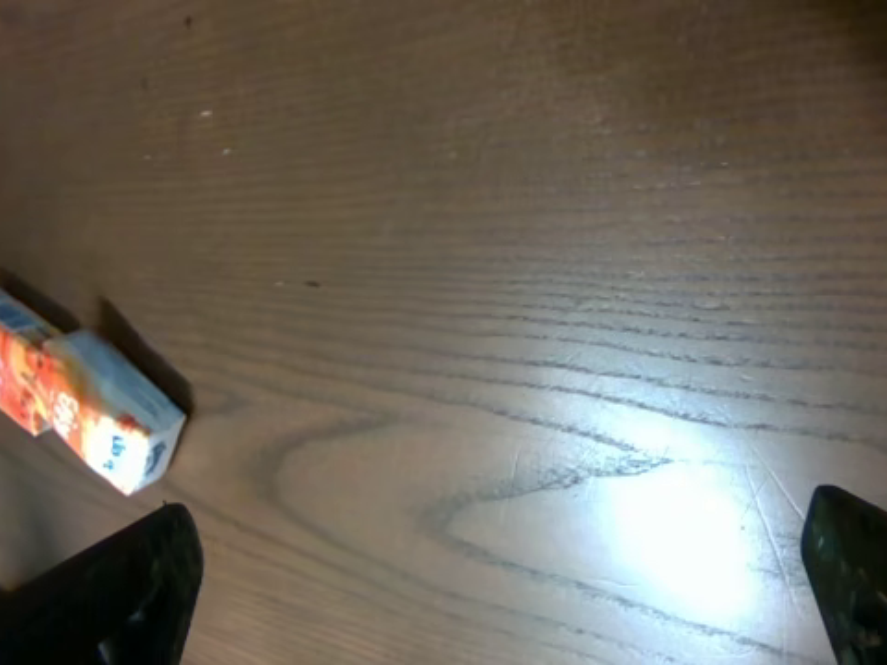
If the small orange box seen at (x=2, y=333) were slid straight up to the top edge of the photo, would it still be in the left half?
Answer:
yes
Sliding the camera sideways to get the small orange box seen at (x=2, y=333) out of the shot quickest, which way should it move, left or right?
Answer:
right
